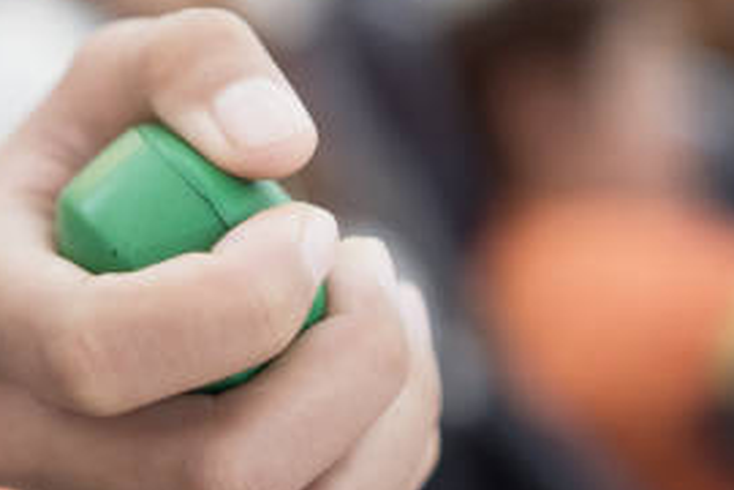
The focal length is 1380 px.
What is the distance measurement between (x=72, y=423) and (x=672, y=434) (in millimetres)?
848

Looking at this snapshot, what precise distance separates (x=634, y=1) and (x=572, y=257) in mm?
369

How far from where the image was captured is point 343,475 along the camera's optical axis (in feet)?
0.68

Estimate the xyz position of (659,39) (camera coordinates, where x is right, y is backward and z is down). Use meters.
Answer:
(0.31, -1.52, -0.22)

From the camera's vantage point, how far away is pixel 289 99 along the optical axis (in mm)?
201

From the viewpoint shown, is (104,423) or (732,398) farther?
(732,398)

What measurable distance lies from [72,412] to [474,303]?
1002mm

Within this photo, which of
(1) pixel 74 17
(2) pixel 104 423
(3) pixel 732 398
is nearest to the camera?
(2) pixel 104 423

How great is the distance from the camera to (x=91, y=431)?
0.66ft

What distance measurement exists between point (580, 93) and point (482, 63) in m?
0.11

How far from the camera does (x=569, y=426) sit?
1.11 m

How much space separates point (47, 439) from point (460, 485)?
86cm

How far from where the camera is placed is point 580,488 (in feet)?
3.67

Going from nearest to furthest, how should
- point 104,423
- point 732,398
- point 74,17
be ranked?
point 104,423
point 74,17
point 732,398

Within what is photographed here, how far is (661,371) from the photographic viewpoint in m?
1.00

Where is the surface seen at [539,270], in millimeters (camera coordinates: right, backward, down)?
(140, -1147, 21)

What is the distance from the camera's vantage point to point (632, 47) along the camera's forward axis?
4.40 feet

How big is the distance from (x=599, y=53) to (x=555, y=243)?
0.20m

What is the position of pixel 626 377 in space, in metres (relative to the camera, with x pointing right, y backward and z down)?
(0.19, -1.03, 0.10)

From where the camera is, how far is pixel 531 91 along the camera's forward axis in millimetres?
1240

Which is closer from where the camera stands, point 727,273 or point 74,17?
point 74,17

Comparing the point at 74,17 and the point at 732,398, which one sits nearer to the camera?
the point at 74,17

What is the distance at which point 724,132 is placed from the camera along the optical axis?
2.06 m
